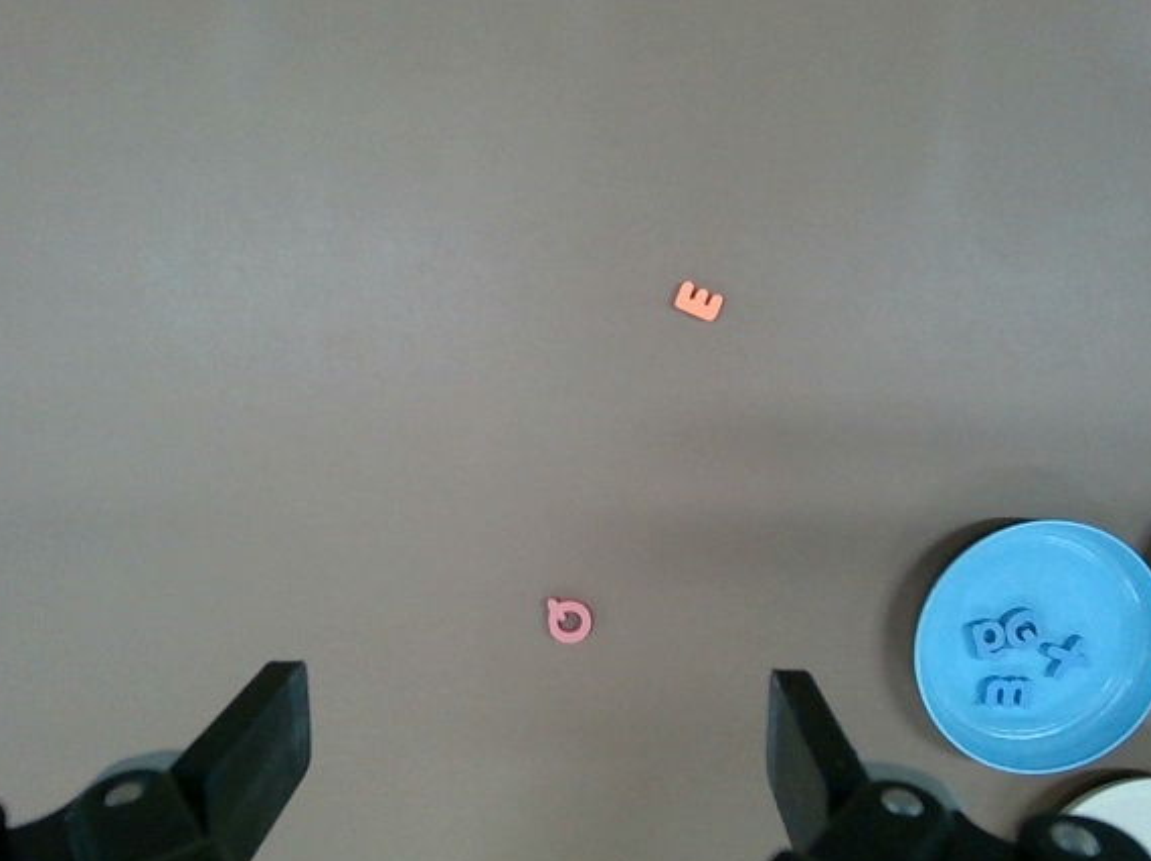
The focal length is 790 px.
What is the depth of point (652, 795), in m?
0.616
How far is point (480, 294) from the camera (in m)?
0.579
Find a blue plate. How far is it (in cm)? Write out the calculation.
Pixel: (1042, 635)
Edges: (1042, 522), (1042, 773)
Size in the image = 773 - 522 = 251 px
Actual size: about 19.7 cm
Depth = focal length * actual size / size in the image = 790 * 19.7 / 251 = 62.0 cm
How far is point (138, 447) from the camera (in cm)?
58.0
